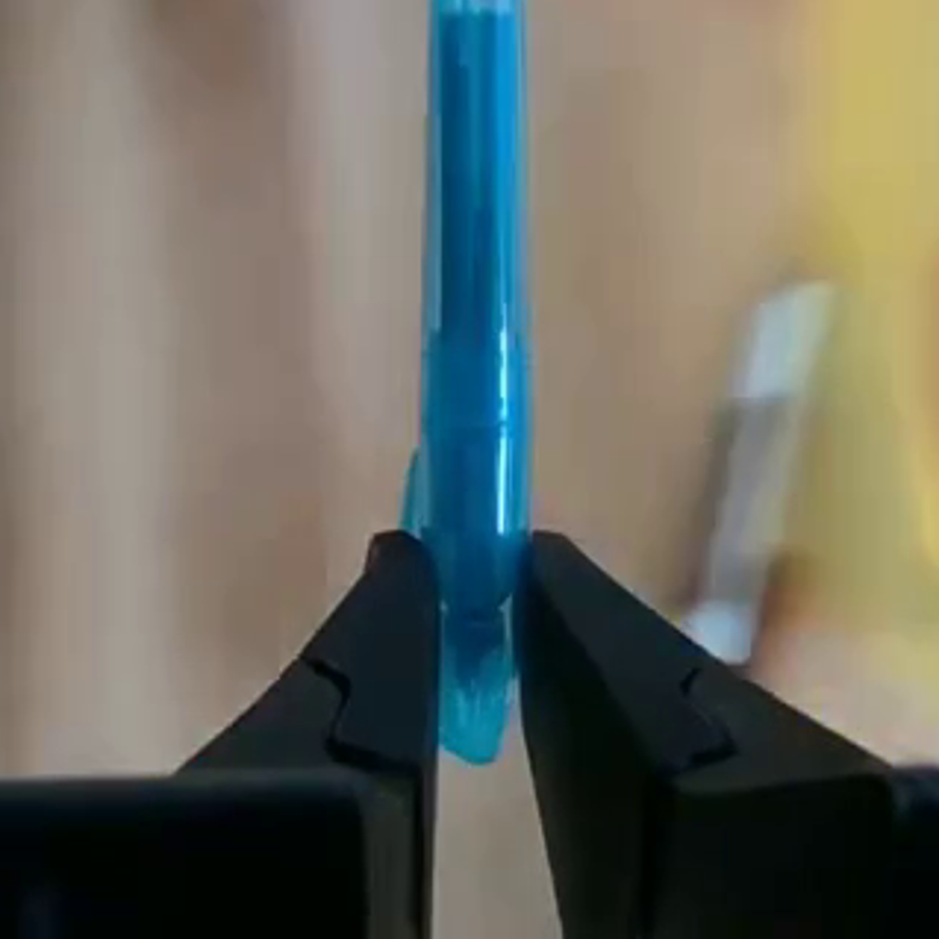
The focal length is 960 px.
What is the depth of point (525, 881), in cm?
21.6
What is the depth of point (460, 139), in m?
0.10
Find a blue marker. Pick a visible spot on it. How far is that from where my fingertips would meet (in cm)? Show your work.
Where the fingertips would meet: pixel (484, 573), depth ≈ 10.9 cm
Blue marker: pixel (469, 481), depth ≈ 10.0 cm
Ahead = object depth − fingertip depth = 10.0 − 10.9 = -0.9 cm
Right of the fingertips ≈ -0.2 cm
Down from the fingertips ≈ -1.1 cm
Distance = √(ahead² + right² + down²) = √((-0.9)² + (-0.2)² + (-1.1)²) = 1.4 cm
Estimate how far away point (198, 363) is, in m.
0.22
